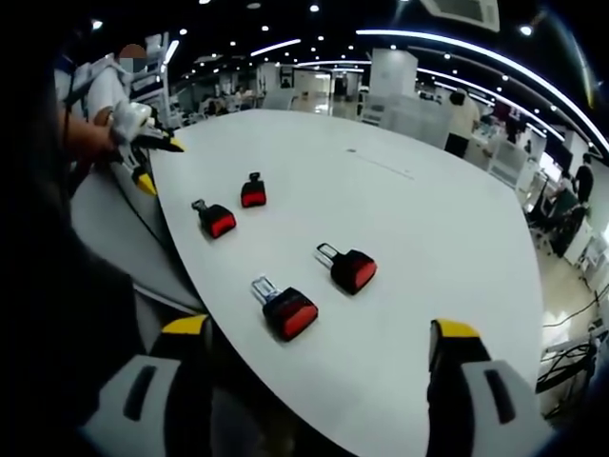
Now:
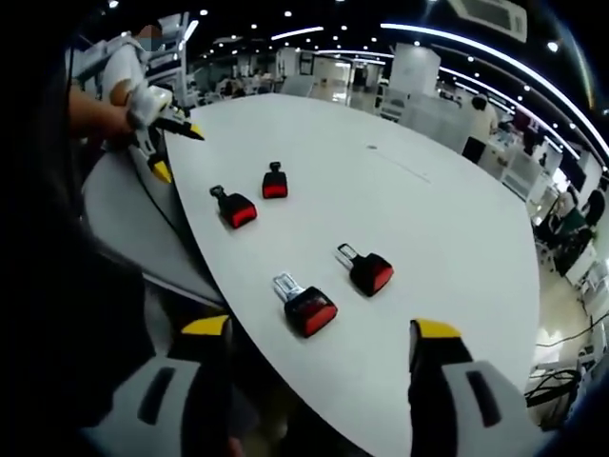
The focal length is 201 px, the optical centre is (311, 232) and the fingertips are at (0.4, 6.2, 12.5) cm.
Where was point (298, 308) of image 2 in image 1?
[276, 309]
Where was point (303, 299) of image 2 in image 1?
[281, 300]
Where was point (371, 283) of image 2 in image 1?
[353, 280]
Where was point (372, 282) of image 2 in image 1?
[353, 279]
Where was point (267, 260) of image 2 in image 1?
[246, 266]
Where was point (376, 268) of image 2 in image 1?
[356, 263]
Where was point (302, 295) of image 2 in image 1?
[280, 297]
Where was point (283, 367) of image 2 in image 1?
[264, 372]
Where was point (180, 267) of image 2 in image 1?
[165, 277]
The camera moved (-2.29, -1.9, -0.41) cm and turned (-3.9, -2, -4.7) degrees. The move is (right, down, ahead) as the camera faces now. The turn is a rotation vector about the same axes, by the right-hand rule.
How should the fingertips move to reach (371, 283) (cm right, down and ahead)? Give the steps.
Match in image 1: (353, 280)
Lens distortion: too large to triangulate
Estimated depth ≈ 24.3 cm
Right of the camera ≈ 7.7 cm
Down from the camera ≈ 6.4 cm
From the fingertips = (right, down, depth) - fingertips = (7.7, 6.4, 24.3) - (0.4, 6.2, 12.5) = (7.3, 0.2, 11.8) cm
Would closing now pinch that exact spot? no
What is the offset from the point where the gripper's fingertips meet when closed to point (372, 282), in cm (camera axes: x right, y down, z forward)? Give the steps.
Match in image 1: (353, 279)
Lens distortion: too large to triangulate
Estimated depth ≈ 24.3 cm
Right of the camera ≈ 7.8 cm
Down from the camera ≈ 6.3 cm
From the fingertips = (right, down, depth) - fingertips = (7.8, 6.3, 24.3) - (0.4, 6.2, 12.5) = (7.4, 0.1, 11.8) cm
Would closing now pinch that exact spot? no
